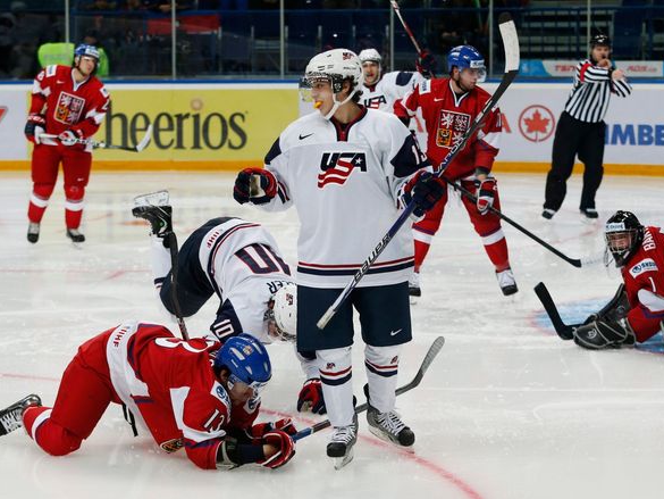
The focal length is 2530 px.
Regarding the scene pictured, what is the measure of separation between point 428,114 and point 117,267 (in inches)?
95.8

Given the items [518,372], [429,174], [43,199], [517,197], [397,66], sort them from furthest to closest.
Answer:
[397,66] → [517,197] → [43,199] → [518,372] → [429,174]

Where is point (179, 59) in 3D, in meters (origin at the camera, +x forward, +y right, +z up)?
(23.89, -1.44, 1.79)

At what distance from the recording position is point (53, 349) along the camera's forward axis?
9.79 metres

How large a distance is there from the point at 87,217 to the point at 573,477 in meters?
11.2

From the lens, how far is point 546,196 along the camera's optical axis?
56.5 ft

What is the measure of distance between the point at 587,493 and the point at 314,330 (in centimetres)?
91

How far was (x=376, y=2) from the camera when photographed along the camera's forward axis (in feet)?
77.3

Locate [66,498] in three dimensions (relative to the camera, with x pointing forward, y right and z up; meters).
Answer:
(6.45, -0.68, -0.63)

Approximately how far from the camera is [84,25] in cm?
2419

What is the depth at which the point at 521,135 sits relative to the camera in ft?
74.3

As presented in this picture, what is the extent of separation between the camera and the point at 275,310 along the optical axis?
24.3 ft

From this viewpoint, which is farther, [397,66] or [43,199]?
[397,66]

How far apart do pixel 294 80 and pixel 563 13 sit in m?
2.64

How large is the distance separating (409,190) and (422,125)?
15.9 meters

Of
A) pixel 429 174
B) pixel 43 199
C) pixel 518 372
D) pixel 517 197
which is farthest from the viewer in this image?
pixel 517 197

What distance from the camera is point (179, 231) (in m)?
16.2

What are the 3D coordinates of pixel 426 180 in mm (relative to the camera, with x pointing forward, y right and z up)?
(6731, 251, 184)

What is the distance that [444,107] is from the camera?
11.8m

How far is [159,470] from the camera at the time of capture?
6.87 meters

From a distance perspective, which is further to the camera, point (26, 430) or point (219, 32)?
point (219, 32)

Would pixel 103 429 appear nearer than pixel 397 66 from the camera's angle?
Yes

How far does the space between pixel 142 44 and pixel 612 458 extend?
1731 centimetres
